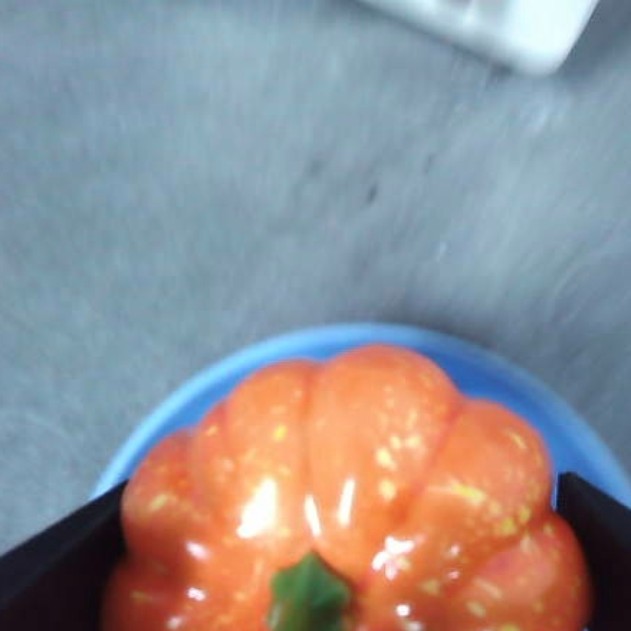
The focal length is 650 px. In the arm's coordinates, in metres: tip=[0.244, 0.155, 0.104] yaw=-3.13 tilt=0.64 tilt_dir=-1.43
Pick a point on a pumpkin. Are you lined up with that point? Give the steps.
Pumpkin: pixel (351, 490)
Spot straight below the gripper: (352, 498)
Error right in the image ≈ 0.003 m
Error up in the image ≈ 0.000 m
Image right, in the arm's axes = (cos(yaw), sin(yaw)) = (cos(-3.13), sin(-3.13)) = (-1.000, -0.012)
Image up, in the arm's axes = (-sin(yaw), cos(yaw)) = (0.012, -1.000)
Move = error right * image right + error up * image up = 0.003 * (-1.000, -0.012) + 0.000 * (0.012, -1.000) = (-0.003, 0.000) m
Target = tip + move = (0.244, 0.155) + (-0.003, 0.000) = (0.241, 0.155) m
Distance to move = sqrt((-0.003)^2 + 0.000^2) = 0.003 m
Lined up (within 0.02 m)? 0.003 < 0.02, so yes
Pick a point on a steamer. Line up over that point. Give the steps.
Steamer: pixel (495, 29)
Spot straight below the gripper: (352, 498)
Error right in the image ≈ 0.039 m
Error up in the image ≈ 0.144 m
Image right, in the arm's axes = (cos(yaw), sin(yaw)) = (cos(-3.13), sin(-3.13)) = (-1.000, -0.012)
Image up, in the arm's axes = (-sin(yaw), cos(yaw)) = (0.012, -1.000)
Move = error right * image right + error up * image up = 0.039 * (-1.000, -0.012) + 0.144 * (0.012, -1.000) = (-0.037, -0.144) m
Target = tip + move = (0.244, 0.155) + (-0.037, -0.144) = (0.207, 0.011) m
Distance to move = sqrt((-0.037)^2 + (-0.144)^2) = 0.149 m
Already lined up (within 0.02 m)? 0.149 >= 0.02, so no
